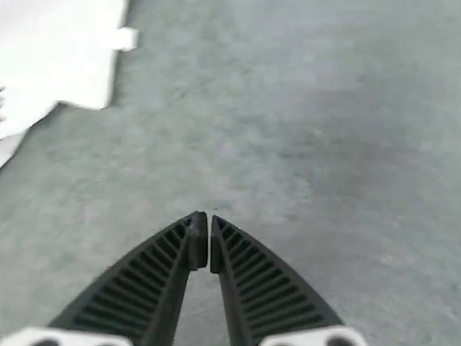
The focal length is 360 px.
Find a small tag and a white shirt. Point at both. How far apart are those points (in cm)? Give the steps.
Small tag: at (126, 39), depth ≈ 27.4 cm
White shirt: at (40, 43), depth ≈ 26.2 cm
Gap across the image ≈ 5.8 cm
Depth gap = 27.4 - 26.2 = 1.2 cm
Distance = √(gap across the image² + depth gap²) = √(5.8² + 1.2²) = 5.9 cm
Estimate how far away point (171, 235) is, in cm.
12.0
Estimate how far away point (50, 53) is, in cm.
26.4
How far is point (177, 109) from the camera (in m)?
0.284
